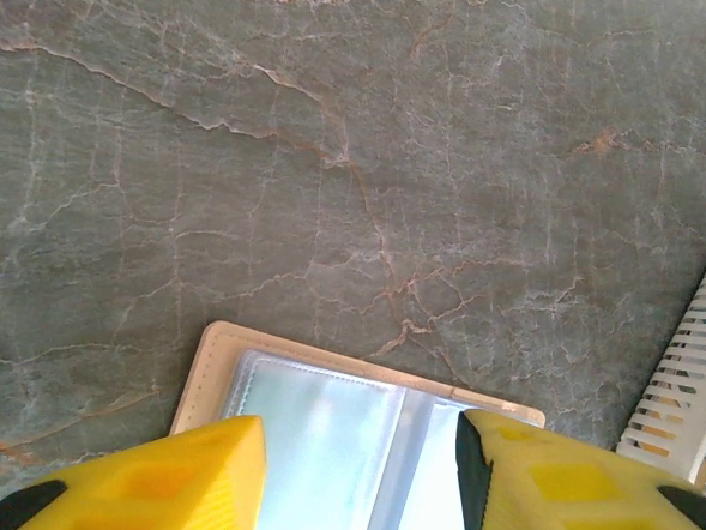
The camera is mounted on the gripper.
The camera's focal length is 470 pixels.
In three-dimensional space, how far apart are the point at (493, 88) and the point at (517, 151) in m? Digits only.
0.030
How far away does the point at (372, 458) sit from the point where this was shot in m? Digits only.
0.163
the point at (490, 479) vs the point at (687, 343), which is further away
point at (687, 343)
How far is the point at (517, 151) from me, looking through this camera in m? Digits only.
0.208
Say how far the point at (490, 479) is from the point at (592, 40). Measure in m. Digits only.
0.242
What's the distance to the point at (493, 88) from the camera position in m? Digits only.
0.199
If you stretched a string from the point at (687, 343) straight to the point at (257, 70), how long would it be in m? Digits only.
0.273
